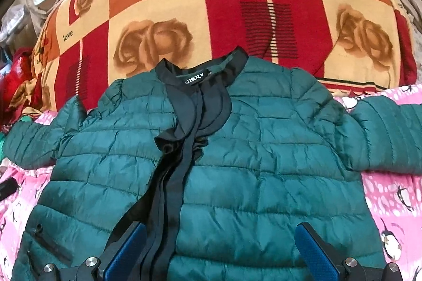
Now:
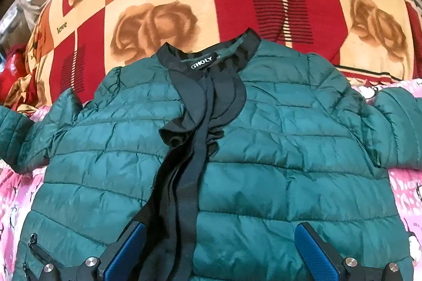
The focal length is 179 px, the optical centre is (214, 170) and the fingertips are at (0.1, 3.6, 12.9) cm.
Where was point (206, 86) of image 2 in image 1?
[197, 100]
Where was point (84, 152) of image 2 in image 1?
[89, 154]
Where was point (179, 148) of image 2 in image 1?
[171, 154]
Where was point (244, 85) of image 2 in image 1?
[230, 99]
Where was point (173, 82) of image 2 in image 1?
[168, 96]
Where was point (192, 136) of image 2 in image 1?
[181, 144]
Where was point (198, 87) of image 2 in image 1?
[189, 101]
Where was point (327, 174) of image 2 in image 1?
[297, 176]
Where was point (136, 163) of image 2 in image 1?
[134, 165]
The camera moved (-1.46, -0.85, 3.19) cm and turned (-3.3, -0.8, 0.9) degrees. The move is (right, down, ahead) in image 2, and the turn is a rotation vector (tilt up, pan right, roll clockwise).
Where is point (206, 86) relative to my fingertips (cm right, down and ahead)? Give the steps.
Same point in image 1: (197, 100)
Lens distortion: small
Corrected for the turn = (197, 100) rotated by (3.3, 0.8, -0.9) degrees = (198, 88)
Disparity in x = 198 − 206 = -8 px, too small to triangulate
Estimated depth ≈ 22.0 cm
Right of the camera ≈ -1.1 cm
Down from the camera ≈ -11.2 cm
From the fingertips = (right, down, depth) − fingertips = (-1.1, -11.2, 22.0) − (0.1, 3.6, 12.9) = (-1.2, -14.8, 9.1) cm
If I closed now, would that point be between the fingertips? no
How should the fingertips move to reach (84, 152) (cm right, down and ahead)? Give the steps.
Same point in image 1: (89, 154)
Lens distortion: too large to triangulate
Estimated depth ≈ 17.4 cm
Right of the camera ≈ -15.8 cm
Down from the camera ≈ -2.2 cm
From the fingertips = (right, down, depth) − fingertips = (-15.8, -2.2, 17.4) − (0.1, 3.6, 12.9) = (-15.9, -5.8, 4.5) cm
If I closed now, would that point be between the fingertips? no
